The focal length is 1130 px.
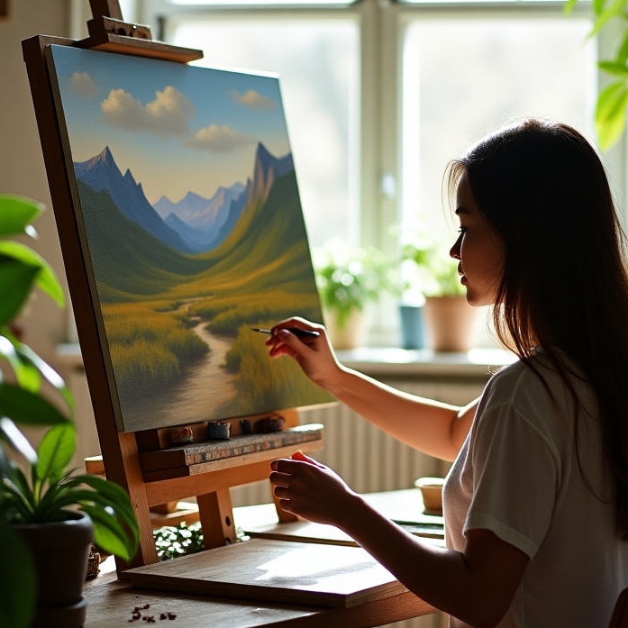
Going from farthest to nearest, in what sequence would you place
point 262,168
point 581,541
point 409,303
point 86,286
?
1. point 409,303
2. point 262,168
3. point 86,286
4. point 581,541

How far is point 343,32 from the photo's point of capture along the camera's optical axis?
10.4 feet

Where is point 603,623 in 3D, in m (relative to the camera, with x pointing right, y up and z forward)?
(0.35, -0.37, 1.35)

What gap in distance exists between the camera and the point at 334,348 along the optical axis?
120 inches

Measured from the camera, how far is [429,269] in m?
2.96

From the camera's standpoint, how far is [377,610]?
4.74ft

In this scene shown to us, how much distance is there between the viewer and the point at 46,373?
1.07 m

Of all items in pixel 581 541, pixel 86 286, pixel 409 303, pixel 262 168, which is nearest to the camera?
pixel 581 541

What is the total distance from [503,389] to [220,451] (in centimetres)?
52

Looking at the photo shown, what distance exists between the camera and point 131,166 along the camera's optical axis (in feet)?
5.55

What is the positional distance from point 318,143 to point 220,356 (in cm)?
152

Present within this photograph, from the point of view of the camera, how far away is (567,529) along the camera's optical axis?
51.8 inches

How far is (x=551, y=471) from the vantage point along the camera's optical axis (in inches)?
50.3

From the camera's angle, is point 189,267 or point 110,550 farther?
point 189,267

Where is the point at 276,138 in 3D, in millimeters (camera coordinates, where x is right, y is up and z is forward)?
(-67, 314, 2023)

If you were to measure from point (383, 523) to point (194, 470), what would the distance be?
1.20ft

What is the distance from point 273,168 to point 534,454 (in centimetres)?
91

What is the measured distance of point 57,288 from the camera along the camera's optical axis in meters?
1.19

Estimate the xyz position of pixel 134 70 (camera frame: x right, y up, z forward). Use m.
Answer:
(-0.27, 0.37, 1.74)

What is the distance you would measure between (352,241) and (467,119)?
1.54 ft

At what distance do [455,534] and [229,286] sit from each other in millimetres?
623

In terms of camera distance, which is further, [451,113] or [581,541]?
[451,113]
